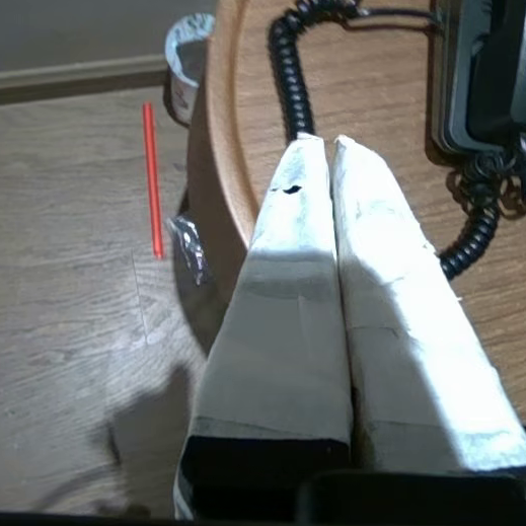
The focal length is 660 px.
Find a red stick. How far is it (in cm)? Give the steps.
Location: (149, 118)
Edge pixels: (147, 102), (158, 258)
Apparent size = sqrt((158 - 147)^2 + (258 - 102)^2) = 156 px
Actual size: about 23.9 cm
Depth = focal length * actual size / apparent size = 660 * 23.9 / 156 = 101.1 cm
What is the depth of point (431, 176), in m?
0.373
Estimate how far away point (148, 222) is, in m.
0.956
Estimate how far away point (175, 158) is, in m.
0.982
